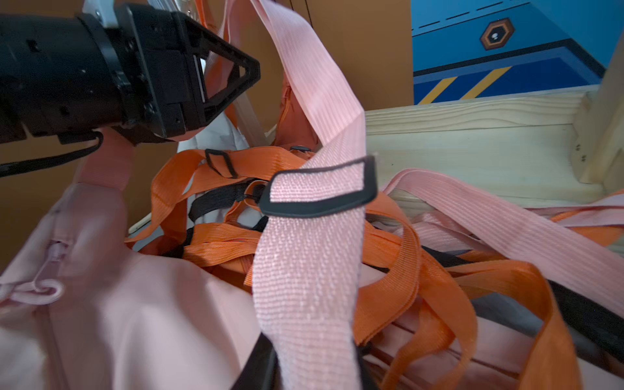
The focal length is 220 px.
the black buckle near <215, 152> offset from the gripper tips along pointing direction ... 20 centimetres
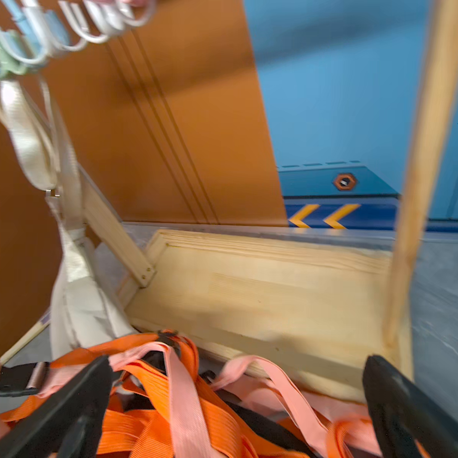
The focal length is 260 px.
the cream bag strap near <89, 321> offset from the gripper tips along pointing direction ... 22 centimetres
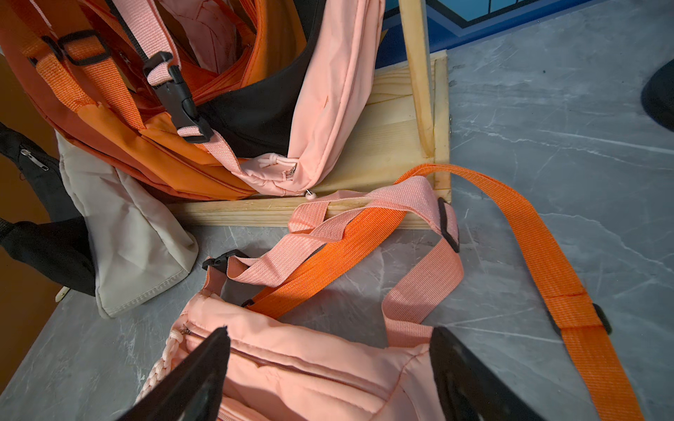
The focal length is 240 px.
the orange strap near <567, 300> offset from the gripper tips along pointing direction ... 7 centimetres
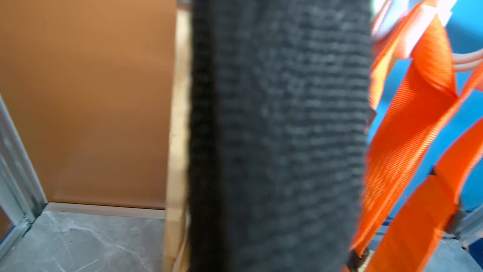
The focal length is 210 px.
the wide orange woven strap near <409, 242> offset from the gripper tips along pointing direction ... 5 centimetres
